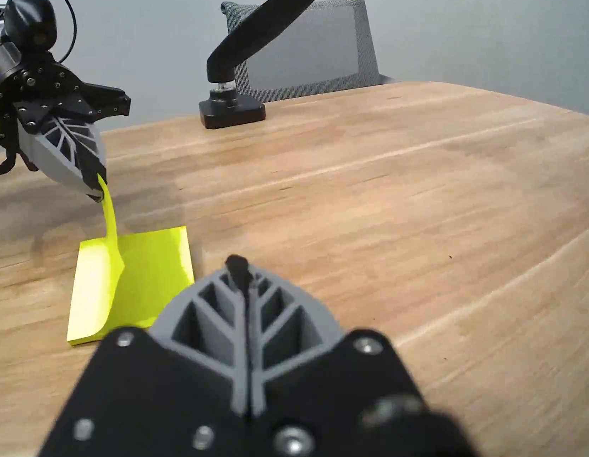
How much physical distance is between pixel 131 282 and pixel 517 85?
2.627 meters

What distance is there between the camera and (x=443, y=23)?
79.85 inches

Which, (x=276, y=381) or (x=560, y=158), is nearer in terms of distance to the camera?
(x=276, y=381)

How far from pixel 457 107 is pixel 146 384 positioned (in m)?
0.610

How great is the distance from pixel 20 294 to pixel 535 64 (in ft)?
8.556

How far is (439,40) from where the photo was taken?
6.811 feet

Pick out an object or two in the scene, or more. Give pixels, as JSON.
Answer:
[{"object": "sticky note", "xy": [113, 234]}]

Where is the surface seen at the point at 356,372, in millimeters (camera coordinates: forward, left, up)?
(71, -13, -28)

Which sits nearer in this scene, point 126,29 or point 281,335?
point 281,335

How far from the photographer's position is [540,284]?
0.723 feet

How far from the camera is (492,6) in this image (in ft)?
6.916

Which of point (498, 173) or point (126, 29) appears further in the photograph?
point (126, 29)

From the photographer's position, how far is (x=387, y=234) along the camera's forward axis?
27.0 cm

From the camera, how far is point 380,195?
319 mm

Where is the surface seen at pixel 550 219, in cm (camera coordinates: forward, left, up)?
(27.9, -21.1, 0.3)

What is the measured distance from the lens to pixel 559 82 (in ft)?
5.996

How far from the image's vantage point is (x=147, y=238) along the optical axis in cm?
23.2

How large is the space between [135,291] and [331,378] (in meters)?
0.168
